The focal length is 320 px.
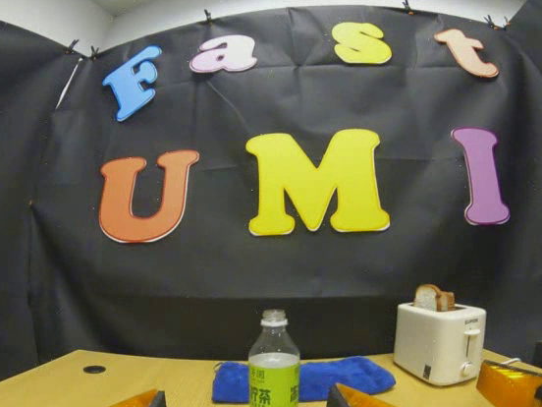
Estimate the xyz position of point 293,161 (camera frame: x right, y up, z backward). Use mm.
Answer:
(56, 120, -779)

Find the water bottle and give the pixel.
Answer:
[274,392]

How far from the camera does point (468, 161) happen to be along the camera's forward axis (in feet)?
2.486

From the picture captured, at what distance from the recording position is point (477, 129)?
0.782 m

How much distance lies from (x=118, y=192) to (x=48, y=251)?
29.6cm

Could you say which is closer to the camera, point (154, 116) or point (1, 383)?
point (1, 383)

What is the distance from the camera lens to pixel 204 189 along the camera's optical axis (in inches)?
30.72

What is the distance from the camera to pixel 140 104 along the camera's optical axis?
933 millimetres

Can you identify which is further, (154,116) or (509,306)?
(154,116)

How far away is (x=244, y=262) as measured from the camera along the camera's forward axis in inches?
27.44

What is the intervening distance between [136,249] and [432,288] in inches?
27.28

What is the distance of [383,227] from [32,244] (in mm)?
960

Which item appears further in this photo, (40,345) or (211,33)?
(211,33)

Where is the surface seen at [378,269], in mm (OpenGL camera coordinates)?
(247, -161, -669)

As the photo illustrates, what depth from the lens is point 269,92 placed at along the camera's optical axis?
882 mm

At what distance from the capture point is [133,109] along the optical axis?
0.929 metres

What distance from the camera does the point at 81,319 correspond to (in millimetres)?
692

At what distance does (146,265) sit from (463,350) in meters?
0.724
